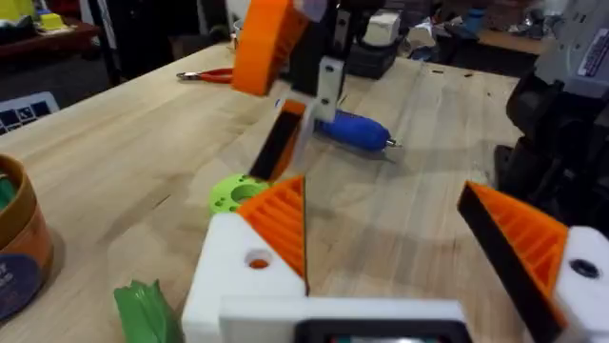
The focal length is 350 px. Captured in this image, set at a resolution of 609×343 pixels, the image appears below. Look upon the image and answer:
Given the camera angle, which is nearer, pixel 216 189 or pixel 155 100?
pixel 216 189

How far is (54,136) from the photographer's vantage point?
531 mm

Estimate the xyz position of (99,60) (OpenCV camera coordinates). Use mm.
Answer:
(-1958, -1107, 3350)

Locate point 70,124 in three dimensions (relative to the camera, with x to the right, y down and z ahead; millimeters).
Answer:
(-377, -83, 565)

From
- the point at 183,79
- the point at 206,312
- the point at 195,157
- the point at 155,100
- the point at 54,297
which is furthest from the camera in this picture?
the point at 183,79

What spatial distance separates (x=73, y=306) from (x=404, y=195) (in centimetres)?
38.1

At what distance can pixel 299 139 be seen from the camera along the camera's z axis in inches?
11.28

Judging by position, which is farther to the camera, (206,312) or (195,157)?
(195,157)

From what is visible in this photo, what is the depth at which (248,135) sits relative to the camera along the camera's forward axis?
1.839 ft

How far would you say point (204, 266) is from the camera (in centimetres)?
13.8

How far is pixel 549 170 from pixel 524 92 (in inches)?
3.68

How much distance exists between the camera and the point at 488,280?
35.3 cm

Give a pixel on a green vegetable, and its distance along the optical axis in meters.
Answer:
(143, 310), 0.273 meters

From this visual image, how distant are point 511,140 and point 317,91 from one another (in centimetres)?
46.2

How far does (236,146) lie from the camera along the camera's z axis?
1.754 ft

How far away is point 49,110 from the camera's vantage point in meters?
1.359

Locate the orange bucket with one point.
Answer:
(14,257)

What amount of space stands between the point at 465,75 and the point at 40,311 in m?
0.899

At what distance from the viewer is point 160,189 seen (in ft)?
1.456

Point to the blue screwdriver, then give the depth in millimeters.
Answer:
[354, 129], 522 millimeters
